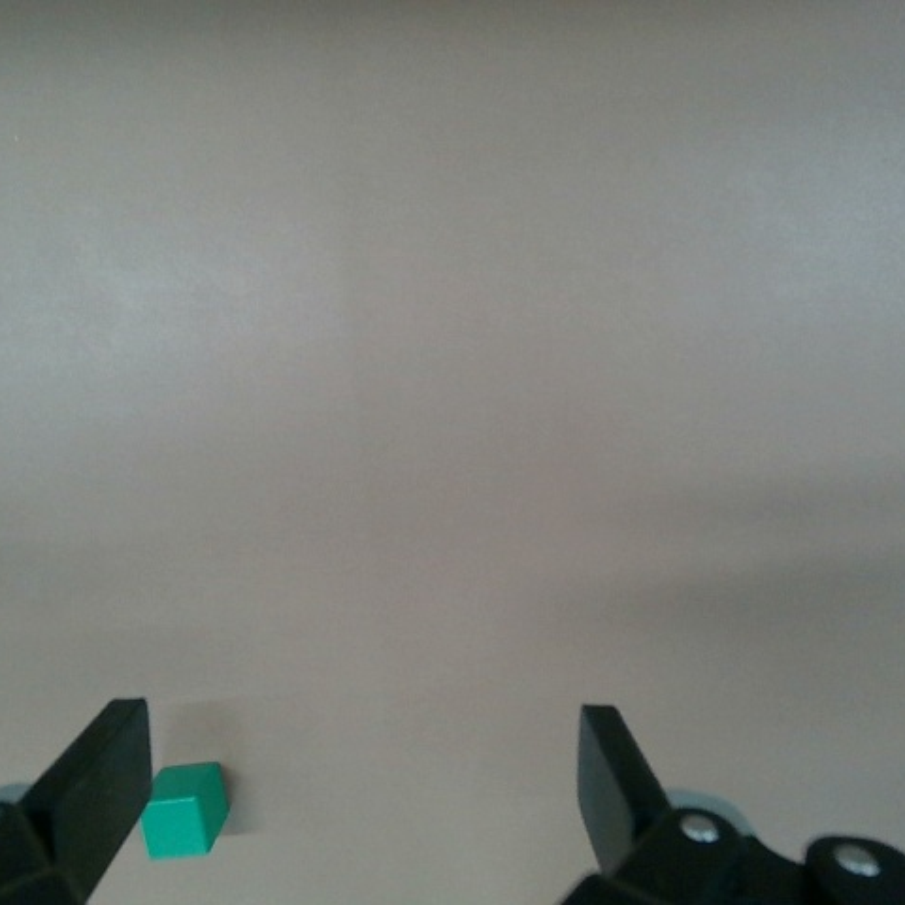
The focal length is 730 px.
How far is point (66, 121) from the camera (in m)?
0.53
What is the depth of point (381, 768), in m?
0.59
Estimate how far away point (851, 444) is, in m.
0.54
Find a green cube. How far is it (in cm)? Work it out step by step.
Position in the image: (183, 815)
Edge pixels: (180, 765), (188, 857)
Span in the image = √((188 - 180)² + (857 - 765)²) = 92 px
Physical span ≈ 6.8 cm
Depth = focal length · physical span / span in the image = 730 · 6.8 / 92 = 54.0 cm
